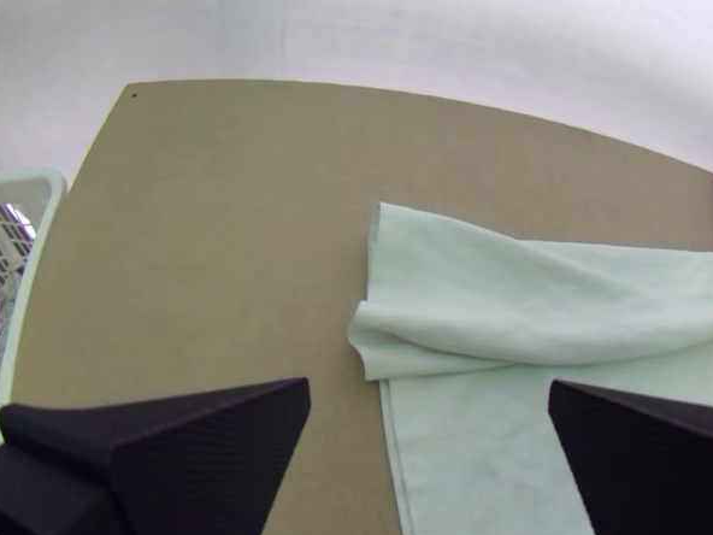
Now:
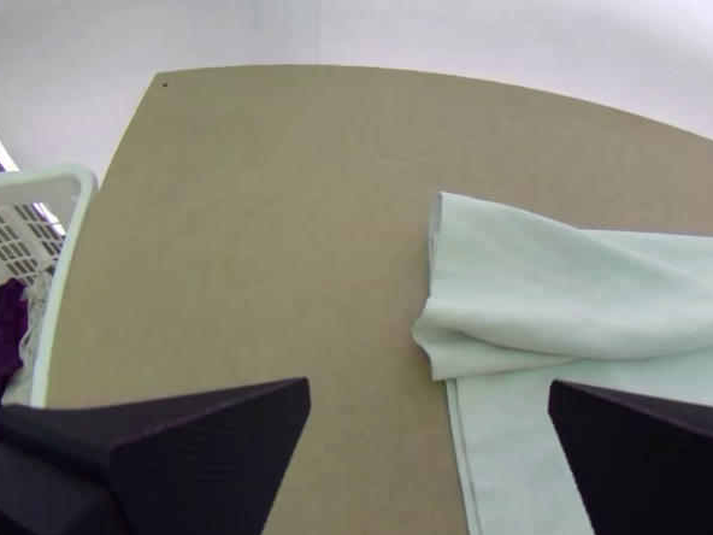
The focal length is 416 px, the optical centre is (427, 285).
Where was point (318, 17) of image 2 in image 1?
[280, 34]
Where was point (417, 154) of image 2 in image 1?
[364, 168]
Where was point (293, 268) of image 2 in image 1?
[241, 272]
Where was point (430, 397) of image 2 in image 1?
[365, 396]
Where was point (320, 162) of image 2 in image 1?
[272, 173]
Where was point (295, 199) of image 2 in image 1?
[247, 208]
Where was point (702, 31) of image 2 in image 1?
[657, 48]
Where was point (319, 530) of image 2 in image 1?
hidden
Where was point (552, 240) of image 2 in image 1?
[488, 250]
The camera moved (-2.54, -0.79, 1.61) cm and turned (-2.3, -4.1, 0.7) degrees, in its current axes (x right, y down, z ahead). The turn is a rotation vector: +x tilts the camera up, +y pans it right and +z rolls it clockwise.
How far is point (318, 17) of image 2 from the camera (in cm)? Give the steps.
Same point in image 1: (280, 34)
Lens distortion: too large to triangulate
Depth by eye: about 38.0 cm
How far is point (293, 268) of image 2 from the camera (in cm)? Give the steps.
Same point in image 1: (241, 272)
Lens distortion: too large to triangulate
Depth by eye: about 30.4 cm
